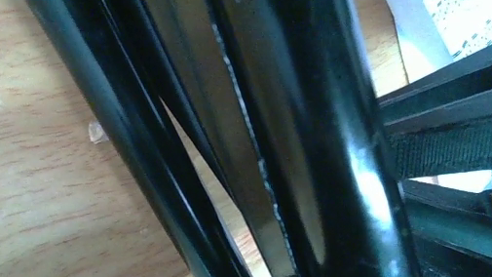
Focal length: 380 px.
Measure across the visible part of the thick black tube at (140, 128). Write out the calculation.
True size ≈ 1.4 cm
Opposite edges: (114, 145), (164, 114)
Size in the image = √((164 − 114)² + (145 − 114)²) = 59 px
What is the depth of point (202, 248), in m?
0.10
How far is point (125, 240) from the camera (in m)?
0.09
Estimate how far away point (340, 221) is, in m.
0.06
